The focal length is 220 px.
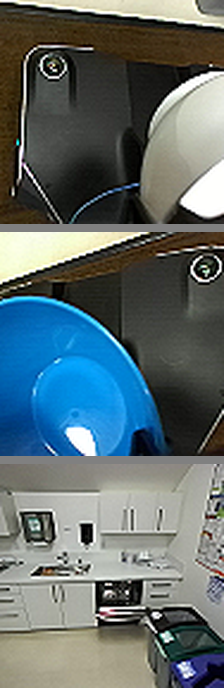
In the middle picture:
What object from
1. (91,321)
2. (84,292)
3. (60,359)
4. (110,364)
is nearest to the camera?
(91,321)

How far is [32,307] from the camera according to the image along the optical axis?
13.9cm

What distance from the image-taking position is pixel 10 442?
17.8 cm

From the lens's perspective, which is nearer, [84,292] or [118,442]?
[118,442]

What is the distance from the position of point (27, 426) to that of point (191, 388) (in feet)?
0.949

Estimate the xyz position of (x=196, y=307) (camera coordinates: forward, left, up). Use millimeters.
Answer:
(408, -162, 71)

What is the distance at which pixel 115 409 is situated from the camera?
165 mm

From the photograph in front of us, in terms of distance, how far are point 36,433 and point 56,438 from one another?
0.065ft

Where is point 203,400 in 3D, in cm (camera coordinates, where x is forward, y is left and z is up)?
(37.0, -15.9, -9.7)

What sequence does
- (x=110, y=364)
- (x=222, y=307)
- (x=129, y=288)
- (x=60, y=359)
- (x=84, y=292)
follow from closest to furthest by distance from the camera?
(x=110, y=364) < (x=60, y=359) < (x=222, y=307) < (x=129, y=288) < (x=84, y=292)

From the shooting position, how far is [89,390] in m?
0.176

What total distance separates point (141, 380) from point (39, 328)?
88 millimetres

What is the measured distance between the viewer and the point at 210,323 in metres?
0.393

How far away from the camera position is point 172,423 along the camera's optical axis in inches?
15.10

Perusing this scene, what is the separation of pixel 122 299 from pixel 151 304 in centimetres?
6.6

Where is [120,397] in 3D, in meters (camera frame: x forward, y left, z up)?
(0.162, -0.006, -0.040)

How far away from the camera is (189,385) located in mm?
385

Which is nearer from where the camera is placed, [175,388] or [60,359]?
[60,359]

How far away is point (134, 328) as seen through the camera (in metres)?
0.451

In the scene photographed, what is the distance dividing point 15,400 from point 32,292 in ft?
1.570

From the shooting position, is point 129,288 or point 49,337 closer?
point 49,337

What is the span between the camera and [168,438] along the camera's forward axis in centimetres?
36.7

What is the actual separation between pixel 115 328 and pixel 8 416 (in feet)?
1.122
